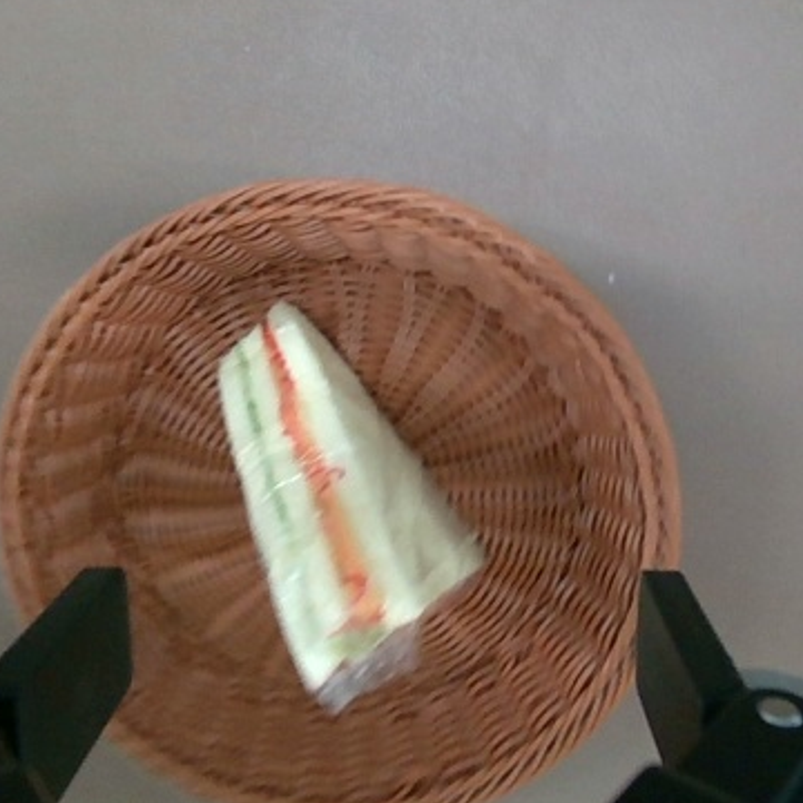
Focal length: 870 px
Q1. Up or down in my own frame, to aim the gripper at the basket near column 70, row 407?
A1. down

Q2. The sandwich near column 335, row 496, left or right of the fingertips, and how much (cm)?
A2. 3.1 cm to the left

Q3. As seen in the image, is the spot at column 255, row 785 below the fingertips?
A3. yes

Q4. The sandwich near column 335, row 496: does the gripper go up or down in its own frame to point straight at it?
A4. down

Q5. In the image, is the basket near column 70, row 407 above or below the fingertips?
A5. above

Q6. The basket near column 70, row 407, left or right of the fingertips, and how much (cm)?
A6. 15.5 cm to the left

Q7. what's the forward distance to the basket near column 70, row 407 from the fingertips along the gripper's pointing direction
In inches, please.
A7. 8.4 in

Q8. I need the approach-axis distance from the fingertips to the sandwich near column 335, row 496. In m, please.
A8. 0.149 m

